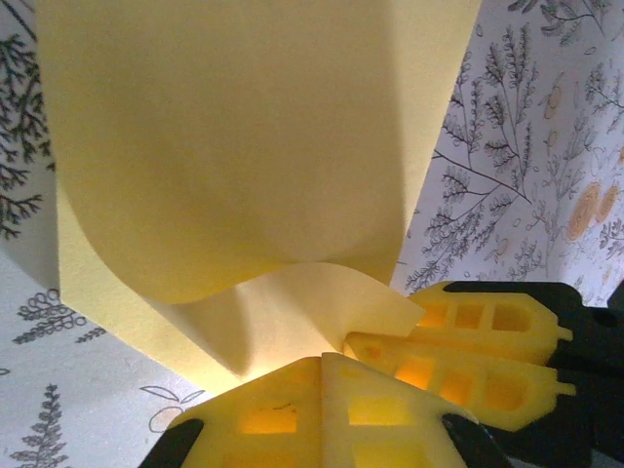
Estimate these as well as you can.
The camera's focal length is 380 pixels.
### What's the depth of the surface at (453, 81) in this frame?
11.7 cm

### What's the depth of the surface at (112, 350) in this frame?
8.3 cm

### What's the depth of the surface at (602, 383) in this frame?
8.6 cm

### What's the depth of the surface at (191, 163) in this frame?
7.8 cm

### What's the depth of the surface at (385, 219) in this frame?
12.2 cm

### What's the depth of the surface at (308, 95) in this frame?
8.9 cm

